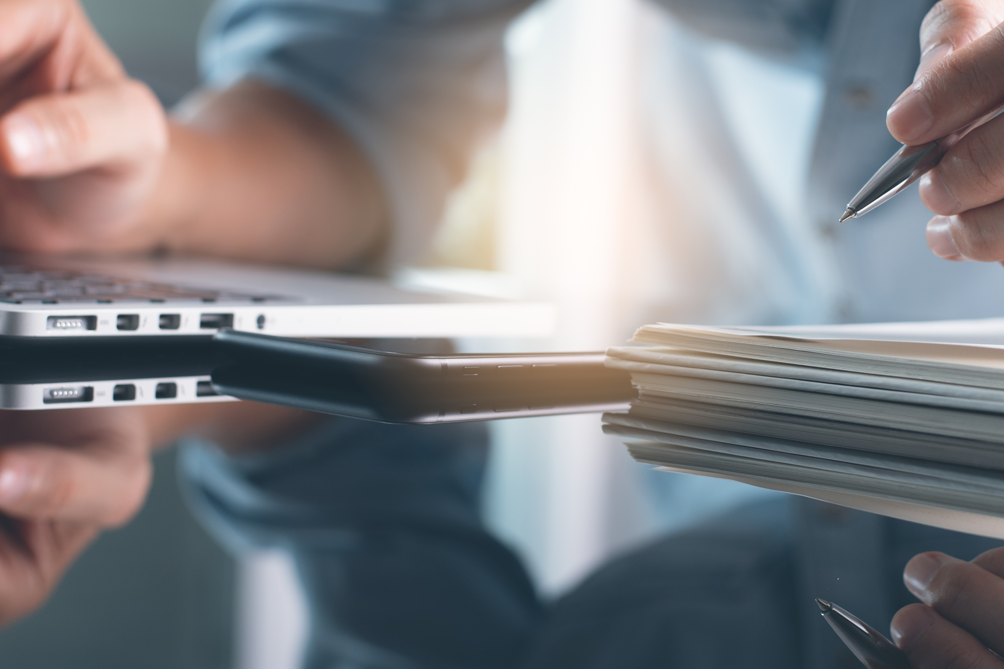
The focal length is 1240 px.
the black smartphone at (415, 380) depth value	337 millimeters.
